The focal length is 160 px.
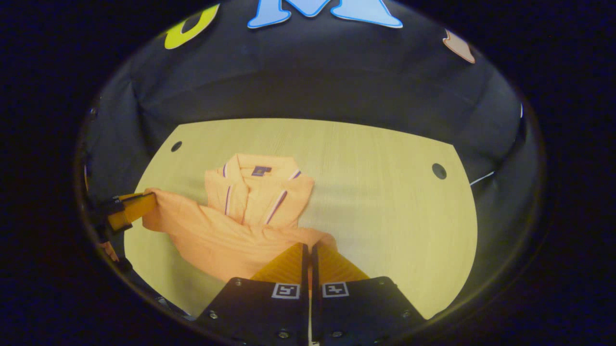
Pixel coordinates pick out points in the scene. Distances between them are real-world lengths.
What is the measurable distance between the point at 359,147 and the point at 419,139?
226mm

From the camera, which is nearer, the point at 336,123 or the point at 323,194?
the point at 323,194

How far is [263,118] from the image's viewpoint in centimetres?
45.4

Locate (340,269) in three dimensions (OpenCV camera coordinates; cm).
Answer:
(2.2, 7.4, 8.9)

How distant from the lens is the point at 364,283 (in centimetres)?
6.3

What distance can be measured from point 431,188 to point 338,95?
1.150 feet

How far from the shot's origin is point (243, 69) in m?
0.29

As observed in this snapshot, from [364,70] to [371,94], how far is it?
0.254ft

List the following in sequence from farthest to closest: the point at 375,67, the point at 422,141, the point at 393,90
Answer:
1. the point at 422,141
2. the point at 393,90
3. the point at 375,67

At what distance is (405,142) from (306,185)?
1.051ft

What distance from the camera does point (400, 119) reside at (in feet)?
1.16

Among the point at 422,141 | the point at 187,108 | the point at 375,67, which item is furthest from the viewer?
the point at 187,108

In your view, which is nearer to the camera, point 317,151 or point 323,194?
point 323,194

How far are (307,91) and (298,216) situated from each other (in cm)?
34.4

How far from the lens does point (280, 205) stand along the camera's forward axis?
0.27 metres

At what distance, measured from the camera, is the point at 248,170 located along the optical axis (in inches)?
12.90

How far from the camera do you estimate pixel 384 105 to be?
0.33m

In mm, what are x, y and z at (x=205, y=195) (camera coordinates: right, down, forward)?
(-233, 47, 292)

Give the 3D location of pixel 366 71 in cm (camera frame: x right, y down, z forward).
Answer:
(13.5, -28.0, 25.9)

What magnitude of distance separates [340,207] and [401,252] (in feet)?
0.51

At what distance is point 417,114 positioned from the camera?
317 mm

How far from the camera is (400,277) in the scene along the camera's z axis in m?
0.18

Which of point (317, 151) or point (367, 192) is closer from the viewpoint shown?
point (367, 192)
